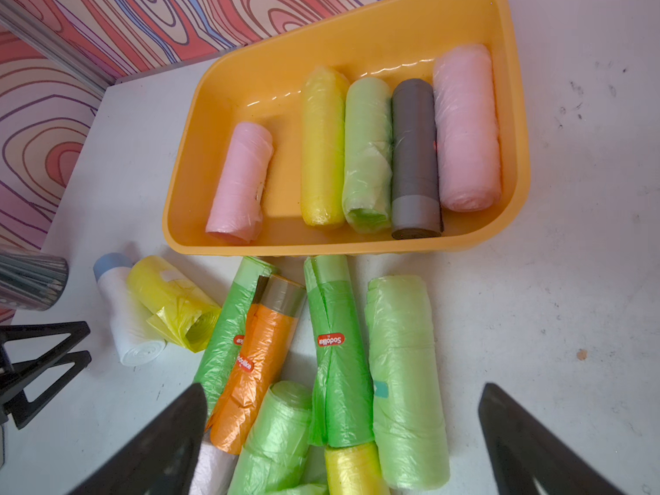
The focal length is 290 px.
Prompt: Before grasping, in my camera's picture, do I need to go up or down to point straight at the green roll near (409, 423)?
Response: Down, in the image.

Prompt: For the fingertips, which is closer: the shallow orange-yellow plastic storage box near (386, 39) or the pink roll near (464, 88)?
Response: Pretty sure it's the pink roll.

Prompt: Operator check: the yellow roll near (186, 313) left or right of TCP?
Response: I'm going with left.

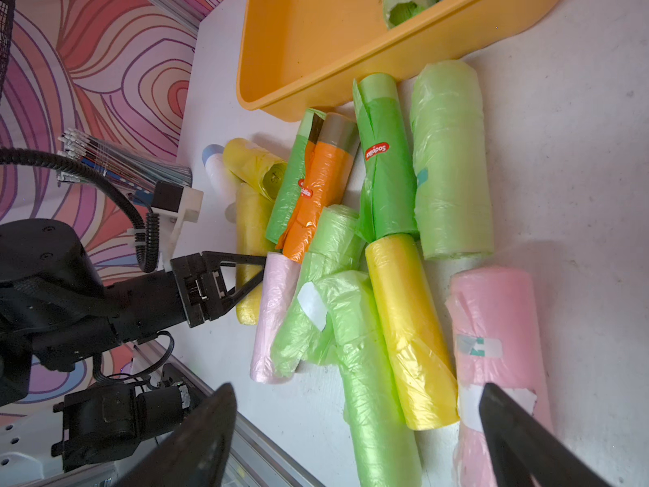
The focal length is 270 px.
Prompt: Before grasping, in my camera's picture, do I need to go up or down to point straight at the green roll near (387, 197)?
Response: Up, in the image.

Prompt: Operator check: the pink roll near (490, 303) left or right of TCP?
Response: I'm going with right.

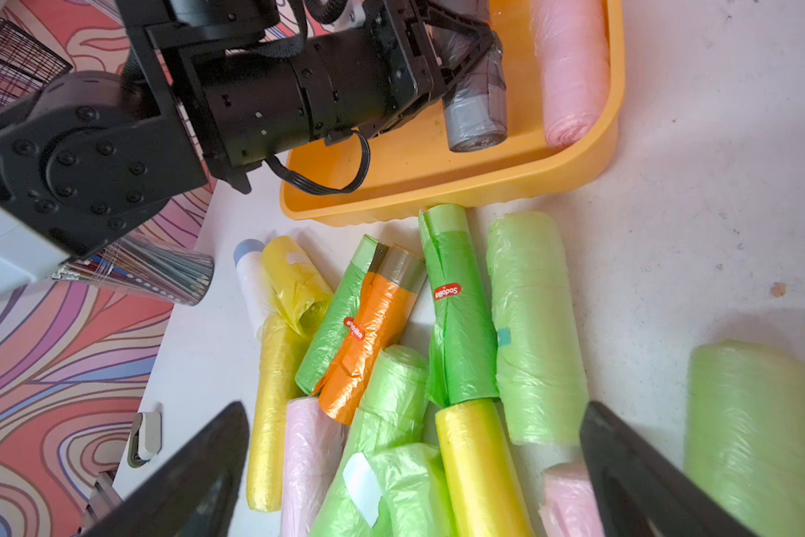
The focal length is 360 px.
Prompt: Before grasping, in my camera's picture, do I need to go up or down to point straight at the pink roll near (567, 16)?
Response: Up, in the image.

Prompt: Operator check: the pink roll near (567, 16) left or right of TCP?
Response: I'm going with right.

